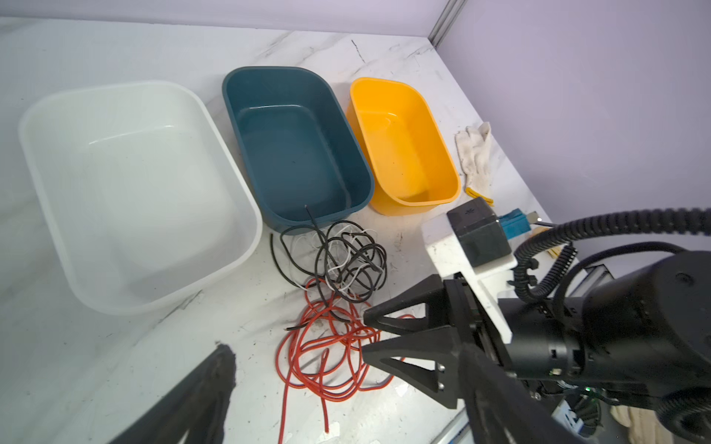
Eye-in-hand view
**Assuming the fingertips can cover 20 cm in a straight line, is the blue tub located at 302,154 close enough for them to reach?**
No.

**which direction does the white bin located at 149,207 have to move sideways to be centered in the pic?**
Right.

